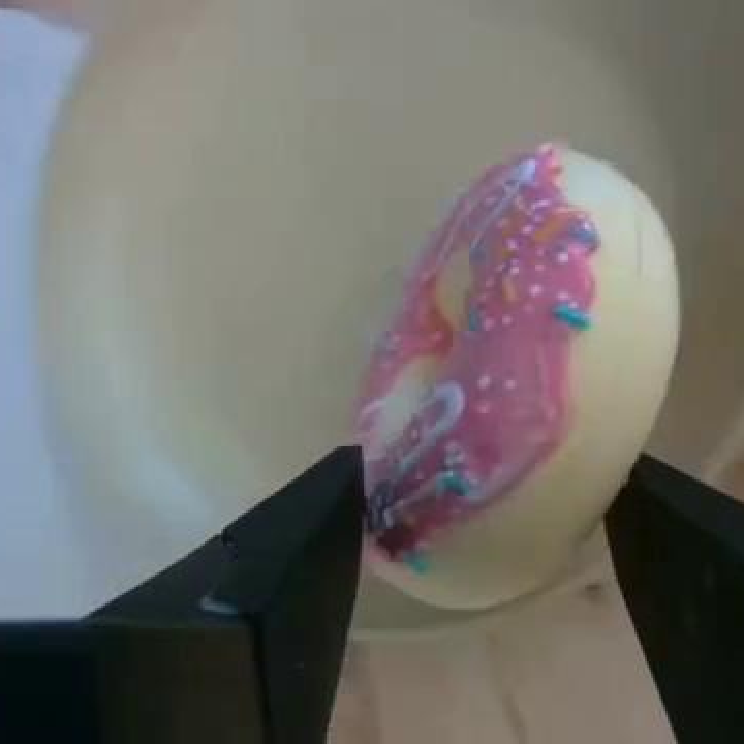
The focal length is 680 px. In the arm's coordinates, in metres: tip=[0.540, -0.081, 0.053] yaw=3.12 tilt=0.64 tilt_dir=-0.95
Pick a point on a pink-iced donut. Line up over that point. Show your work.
Pink-iced donut: at (509, 383)
Going straight down, the gripper lands at: (496, 481)
Offset right in the image ~ 0.010 m
Offset up in the image ~ 0.013 m
Image right, in the arm's axes = (cos(yaw), sin(yaw)) = (cos(3.12), sin(3.12)) = (-1.000, 0.022)
Image up, in the arm's axes = (-sin(yaw), cos(yaw)) = (-0.022, -1.000)
Move = offset right * image right + offset up * image up = 0.010 * (-1.000, 0.022) + 0.013 * (-0.022, -1.000) = (-0.010, -0.013) m
Goal = tip + move = (0.540, -0.081) + (-0.010, -0.013) = (0.530, -0.094) m
Length of the move = sqrt((-0.010)**2 + (-0.013)**2) = 0.016 m
Lined up to begin with (within 0.02 m)? 0.016 < 0.02, so yes
